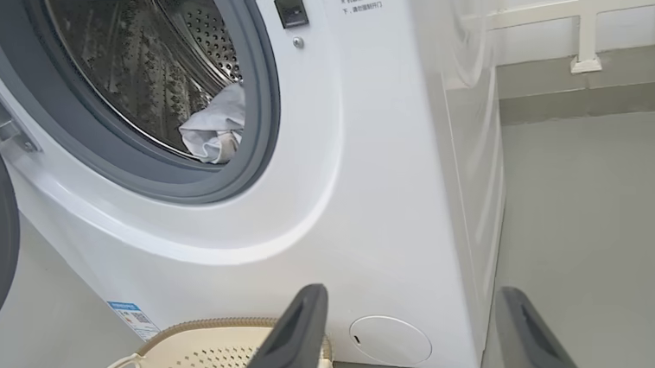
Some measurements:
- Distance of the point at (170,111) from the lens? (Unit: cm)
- 63.2 centimeters.
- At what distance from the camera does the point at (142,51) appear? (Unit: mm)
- 667 millimeters.
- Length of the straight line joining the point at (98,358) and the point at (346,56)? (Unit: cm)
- 71.8 centimeters.
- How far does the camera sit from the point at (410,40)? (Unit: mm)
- 290 millimeters.
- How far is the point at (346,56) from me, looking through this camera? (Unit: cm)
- 31.3 centimeters.
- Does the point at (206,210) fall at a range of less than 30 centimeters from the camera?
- No.
